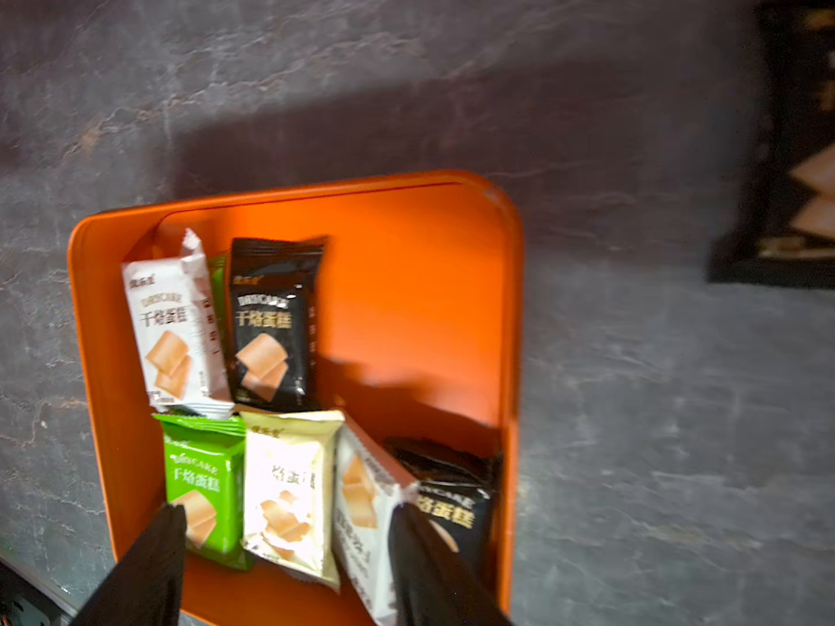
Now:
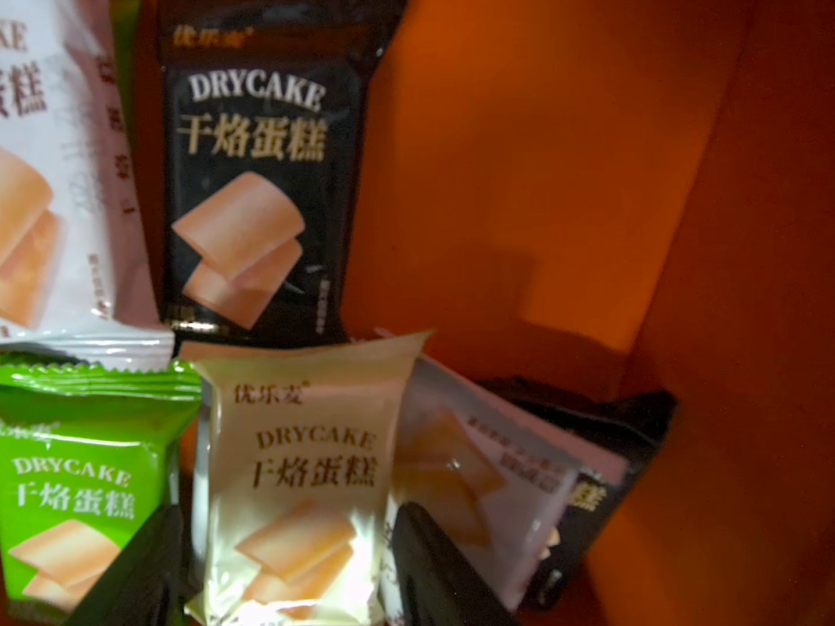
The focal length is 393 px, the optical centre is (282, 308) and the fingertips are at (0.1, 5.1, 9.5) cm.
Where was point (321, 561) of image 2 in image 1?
[294, 528]
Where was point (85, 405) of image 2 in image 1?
[201, 434]
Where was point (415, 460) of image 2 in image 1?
[346, 479]
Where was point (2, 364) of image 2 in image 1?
[172, 414]
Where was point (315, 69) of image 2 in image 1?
[284, 292]
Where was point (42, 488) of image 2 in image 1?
[183, 471]
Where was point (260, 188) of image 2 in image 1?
[267, 339]
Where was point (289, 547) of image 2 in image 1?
[278, 515]
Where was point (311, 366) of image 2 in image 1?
[290, 423]
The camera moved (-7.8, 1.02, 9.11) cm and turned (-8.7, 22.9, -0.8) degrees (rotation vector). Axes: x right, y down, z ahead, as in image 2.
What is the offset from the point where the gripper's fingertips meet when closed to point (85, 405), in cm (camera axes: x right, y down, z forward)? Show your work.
Match in image 1: (201, 434)
Lens distortion: small
Without the rotation = (201, 434) rotated by (8.7, -22.9, 0.8) degrees = (17, 384)
Parallax in x = 17 - 85 = -68 px
Pixels from centre = 17 - 282 = -265 px
Depth = (focal length * move right - pixels from centre * move ahead) / parallax = (393 * (-7.8) - (-265) * 9.11) / (-68) = (-3065.4 - (-2414.15)) / (-68) = -651.25 / (-68) = 9.6 cm
Right of the camera ≈ -4.8 cm
Down from the camera ≈ 2.2 cm
Offset = (right, down, depth) - fingertips = (-4.8, 2.2, 9.6) - (0.1, 5.1, 9.5) = (-4.9, -2.9, 0.1) cm
Would closing now pinch that exact spot? no
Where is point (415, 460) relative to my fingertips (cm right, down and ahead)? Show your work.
Match in image 1: (346, 479)
Lens distortion: small
Without the rotation = (346, 479) rotated by (8.7, -22.9, 0.8) degrees = (185, 413)
Parallax in x = 185 - 415 = -230 px
Pixels from centre = 185 - 282 = -97 px
Depth = (focal length * move right - pixels from centre * move ahead) / parallax = (393 * (-7.8) - (-97) * 9.11) / (-230) = (-3065.4 - (-883.67)) / (-230) = -2181.73 / (-230) = 9.5 cm
Right of the camera ≈ 3.2 cm
Down from the camera ≈ 3.4 cm
Offset = (right, down, depth) - fingertips = (3.2, 3.4, 9.5) - (0.1, 5.1, 9.5) = (3.1, -1.7, 0.0) cm
Would closing now pinch that exact spot? maybe
